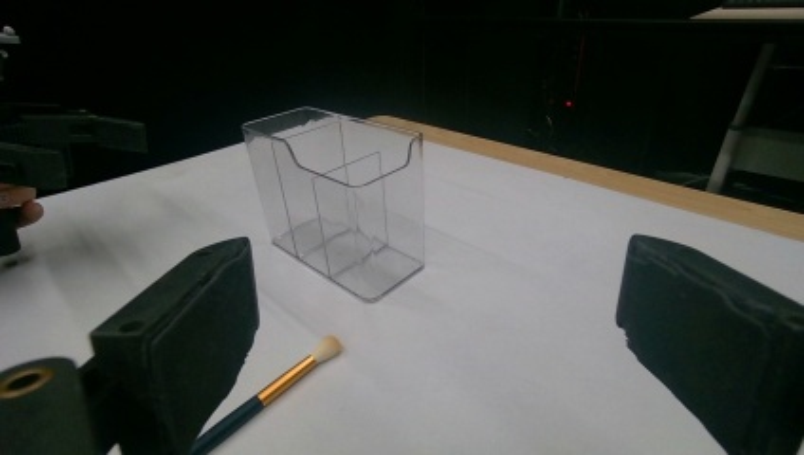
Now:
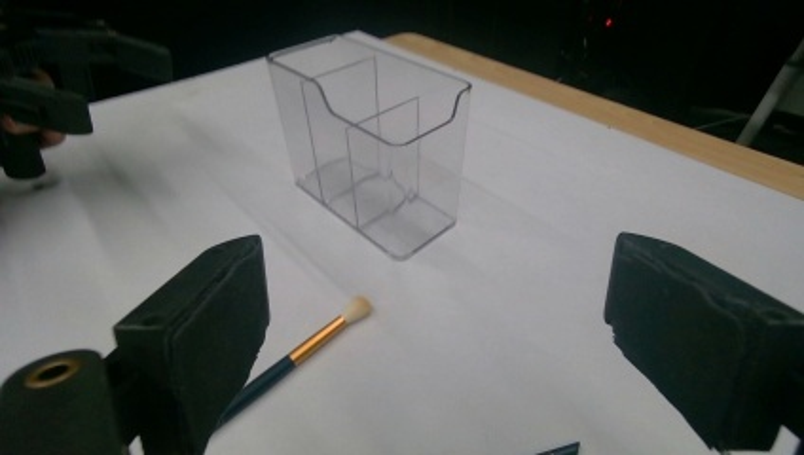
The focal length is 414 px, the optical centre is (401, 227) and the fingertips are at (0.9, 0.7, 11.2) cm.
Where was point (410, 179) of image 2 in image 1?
[379, 231]
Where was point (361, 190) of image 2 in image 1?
[333, 244]
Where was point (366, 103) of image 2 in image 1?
[334, 160]
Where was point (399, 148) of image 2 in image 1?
[360, 189]
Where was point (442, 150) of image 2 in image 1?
[403, 195]
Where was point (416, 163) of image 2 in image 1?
[383, 217]
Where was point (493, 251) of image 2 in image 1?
[462, 290]
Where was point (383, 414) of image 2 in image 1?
[353, 447]
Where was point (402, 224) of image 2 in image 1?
[372, 271]
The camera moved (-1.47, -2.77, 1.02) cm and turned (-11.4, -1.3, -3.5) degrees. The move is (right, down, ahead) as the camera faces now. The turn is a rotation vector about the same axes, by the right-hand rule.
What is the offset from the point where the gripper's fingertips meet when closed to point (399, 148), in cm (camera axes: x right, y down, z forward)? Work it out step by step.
Match in image 1: (360, 189)
Lens distortion: small
With the camera's turn undone = (360, 189) rotated by (11.4, 1.3, 3.5) degrees = (373, 101)
Shift in y = 101 - 148 = -47 px
Pixels from centre = 101 - 227 = -126 px
Depth = (focal length * move down - pixels from centre * move ahead) / shift = (414 * (-2.77) - (-126) * 1.02) / (-47) = (-1146.78 - (-128.52)) / (-47) = -1018.26 / (-47) = 21.7 cm
Right of the camera = (x - centre x) * depth / focal length = (399 - 401) * 21.7 / 414 = -0.1 cm
Down from the camera = (y - centre y) * depth / focal length = (148 - 227) * 21.7 / 414 = -4.1 cm
From the fingertips = (right, down, depth) - fingertips = (-0.1, -4.1, 21.7) - (0.9, 0.7, 11.2) = (-1.0, -4.8, 10.5) cm
If I closed now, would that point be between the fingertips? no
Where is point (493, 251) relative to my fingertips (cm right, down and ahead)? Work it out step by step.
Match in image 1: (462, 290)
Lens distortion: small
With the camera's turn undone = (462, 290) rotated by (11.4, 1.3, 3.5) degrees = (469, 211)
Shift in y = 211 - 251 = -40 px
Pixels from centre = 211 - 227 = -16 px
Depth = (focal length * move down - pixels from centre * move ahead) / shift = (414 * (-2.77) - (-16) * 1.02) / (-40) = (-1146.78 - (-16.32)) / (-40) = -1130.46 / (-40) = 28.3 cm
Right of the camera = (x - centre x) * depth / focal length = (493 - 401) * 28.3 / 414 = 6.3 cm
Down from the camera = (y - centre y) * depth / focal length = (251 - 227) * 28.3 / 414 = 1.6 cm
From the fingertips = (right, down, depth) - fingertips = (6.3, 1.6, 28.3) - (0.9, 0.7, 11.2) = (5.4, 0.9, 17.1) cm
If I closed now, would that point be between the fingertips? no
